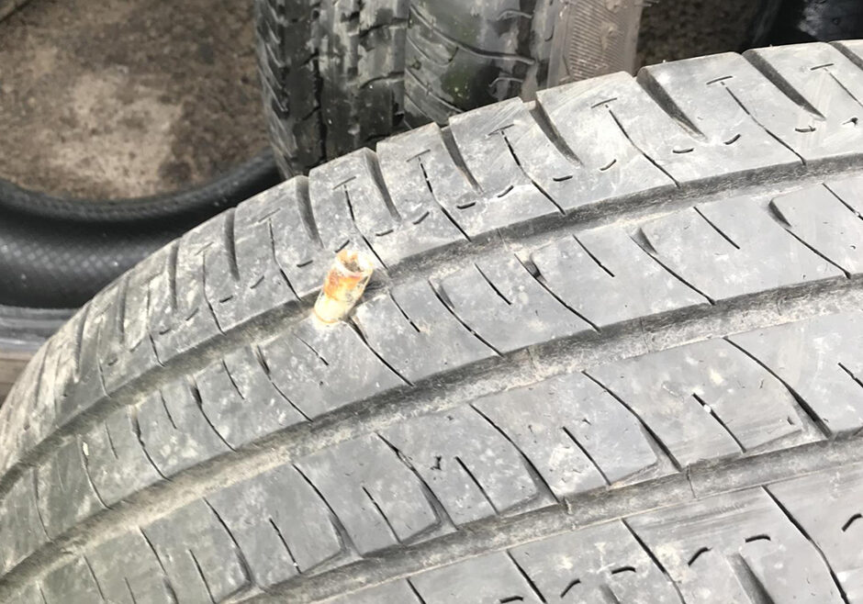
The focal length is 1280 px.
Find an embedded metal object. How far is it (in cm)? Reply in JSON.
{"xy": [343, 285], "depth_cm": 40.1}
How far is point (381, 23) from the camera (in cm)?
51.2
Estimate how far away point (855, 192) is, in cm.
40.5
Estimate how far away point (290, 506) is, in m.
0.393
